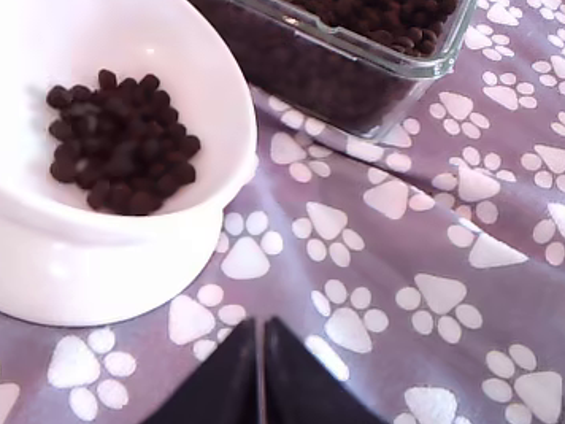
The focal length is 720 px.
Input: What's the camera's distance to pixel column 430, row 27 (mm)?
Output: approx. 341 millimeters
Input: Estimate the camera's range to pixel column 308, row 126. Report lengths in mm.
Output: approx. 333 millimeters
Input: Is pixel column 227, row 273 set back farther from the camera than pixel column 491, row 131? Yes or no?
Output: no
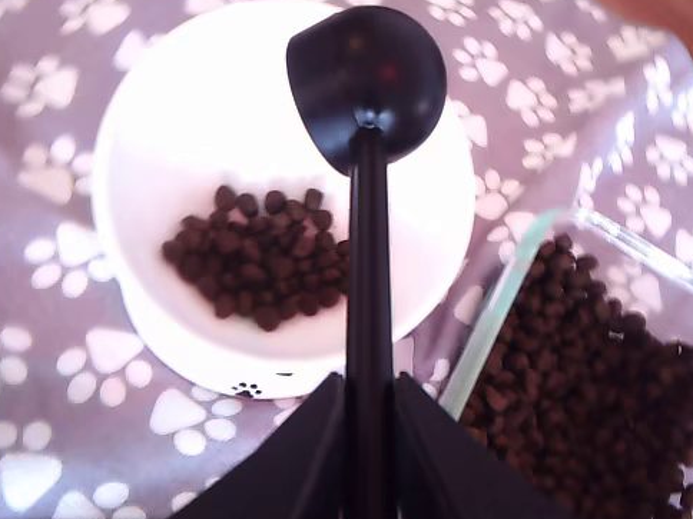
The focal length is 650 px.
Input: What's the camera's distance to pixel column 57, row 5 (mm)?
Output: approx. 313 millimeters
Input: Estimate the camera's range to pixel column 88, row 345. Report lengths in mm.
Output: approx. 253 millimeters
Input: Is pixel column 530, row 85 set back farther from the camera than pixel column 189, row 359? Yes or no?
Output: yes
